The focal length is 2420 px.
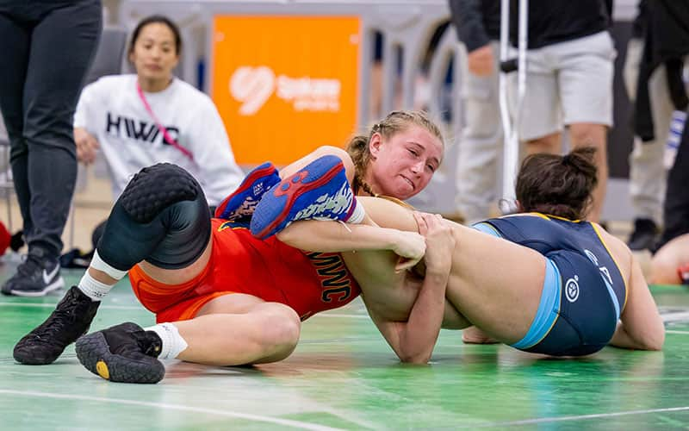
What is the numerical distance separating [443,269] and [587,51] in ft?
19.6

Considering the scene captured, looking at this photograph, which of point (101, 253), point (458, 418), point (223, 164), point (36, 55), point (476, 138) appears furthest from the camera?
point (476, 138)

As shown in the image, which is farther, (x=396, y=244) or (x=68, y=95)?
(x=68, y=95)

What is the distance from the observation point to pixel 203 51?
18.0m

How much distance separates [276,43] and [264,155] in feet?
2.69

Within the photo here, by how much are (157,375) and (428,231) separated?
1060 mm

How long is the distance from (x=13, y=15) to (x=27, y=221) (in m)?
0.99

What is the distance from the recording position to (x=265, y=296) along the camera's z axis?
19.8 feet

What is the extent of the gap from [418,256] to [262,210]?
455mm

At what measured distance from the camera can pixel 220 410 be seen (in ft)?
15.3

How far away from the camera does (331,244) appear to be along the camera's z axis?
562 cm

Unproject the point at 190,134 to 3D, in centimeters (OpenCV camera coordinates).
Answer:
(-71, -37, 1118)

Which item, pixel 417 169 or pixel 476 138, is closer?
pixel 417 169

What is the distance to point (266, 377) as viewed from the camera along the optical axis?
5.53 m

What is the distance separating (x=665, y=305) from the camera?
31.7 ft

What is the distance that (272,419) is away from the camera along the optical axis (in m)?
4.54

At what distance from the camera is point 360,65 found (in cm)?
1706

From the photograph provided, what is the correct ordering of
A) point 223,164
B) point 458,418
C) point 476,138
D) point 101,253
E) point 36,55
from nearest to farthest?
1. point 458,418
2. point 101,253
3. point 36,55
4. point 223,164
5. point 476,138

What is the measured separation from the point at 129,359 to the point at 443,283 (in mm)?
1105

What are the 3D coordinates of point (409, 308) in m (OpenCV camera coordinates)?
(0.17, 0.24, 6.18)

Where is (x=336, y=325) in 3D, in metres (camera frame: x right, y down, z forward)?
(-0.03, 0.37, 8.07)

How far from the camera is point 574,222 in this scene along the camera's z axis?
22.0 ft

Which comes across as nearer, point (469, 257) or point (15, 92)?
point (469, 257)
